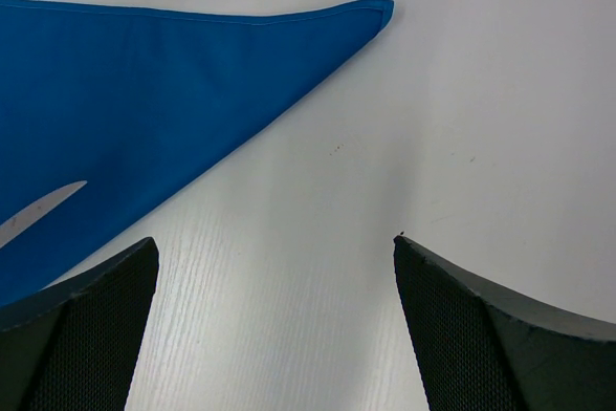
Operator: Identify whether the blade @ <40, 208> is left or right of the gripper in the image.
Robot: Going by the photo, left.
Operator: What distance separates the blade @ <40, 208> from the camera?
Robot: I'd estimate 308 mm.
